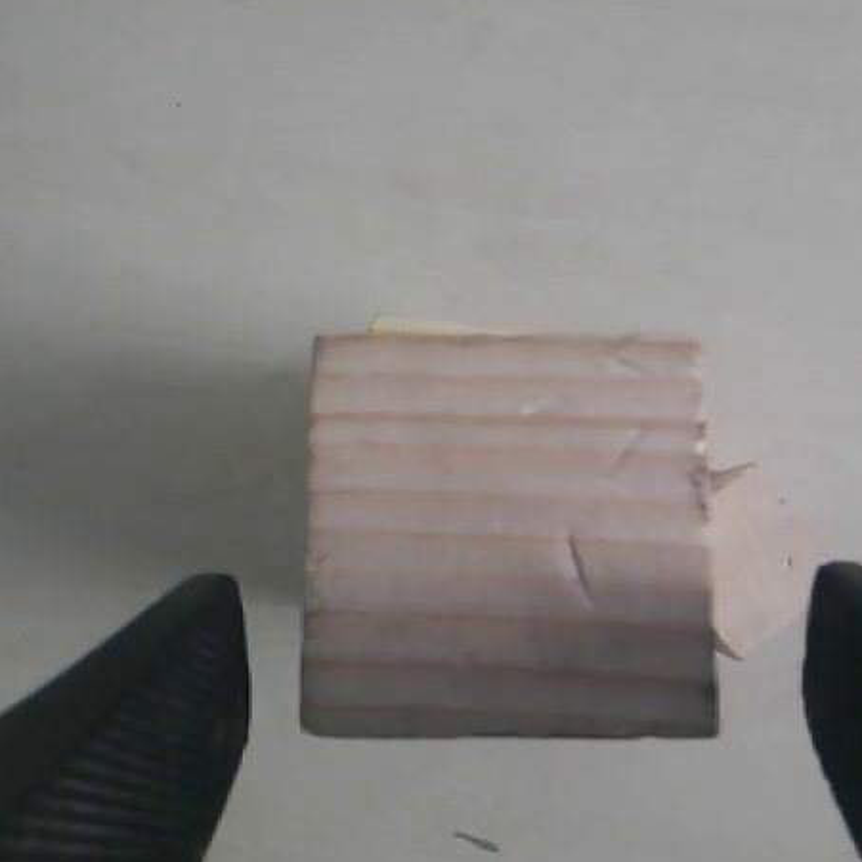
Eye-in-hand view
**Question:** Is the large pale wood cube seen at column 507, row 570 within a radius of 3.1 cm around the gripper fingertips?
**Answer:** yes

